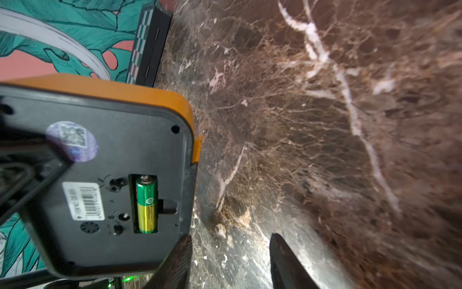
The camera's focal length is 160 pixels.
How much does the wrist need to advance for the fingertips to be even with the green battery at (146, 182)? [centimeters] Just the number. 1.7
